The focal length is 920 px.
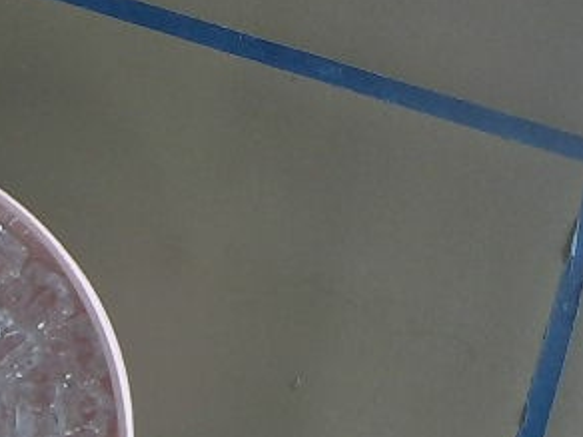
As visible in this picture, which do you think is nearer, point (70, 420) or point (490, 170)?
point (70, 420)

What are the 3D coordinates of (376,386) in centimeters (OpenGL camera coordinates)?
(3.4, -6.7, -37.9)

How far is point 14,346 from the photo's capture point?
13.59 inches

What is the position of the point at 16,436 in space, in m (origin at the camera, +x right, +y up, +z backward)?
(-0.096, -0.076, -0.343)

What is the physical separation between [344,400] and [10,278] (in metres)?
0.137

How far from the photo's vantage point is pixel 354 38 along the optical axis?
38.5 cm

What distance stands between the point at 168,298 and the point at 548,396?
0.158 meters

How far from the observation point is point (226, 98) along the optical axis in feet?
1.268

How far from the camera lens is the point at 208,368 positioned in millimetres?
382

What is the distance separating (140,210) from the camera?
0.386 meters

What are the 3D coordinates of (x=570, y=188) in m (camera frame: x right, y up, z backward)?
(0.116, 0.012, -0.379)

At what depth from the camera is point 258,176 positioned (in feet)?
1.262

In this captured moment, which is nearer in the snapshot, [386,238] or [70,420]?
[70,420]

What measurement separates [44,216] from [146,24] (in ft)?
0.295

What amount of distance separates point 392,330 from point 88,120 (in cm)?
15.2

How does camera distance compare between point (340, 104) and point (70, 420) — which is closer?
point (70, 420)

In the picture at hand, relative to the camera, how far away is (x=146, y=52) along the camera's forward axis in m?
0.389

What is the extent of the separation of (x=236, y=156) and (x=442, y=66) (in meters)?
0.094

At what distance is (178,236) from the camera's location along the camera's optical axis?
38.5 cm

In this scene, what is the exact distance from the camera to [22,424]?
34.3cm

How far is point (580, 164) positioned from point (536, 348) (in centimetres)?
7.7
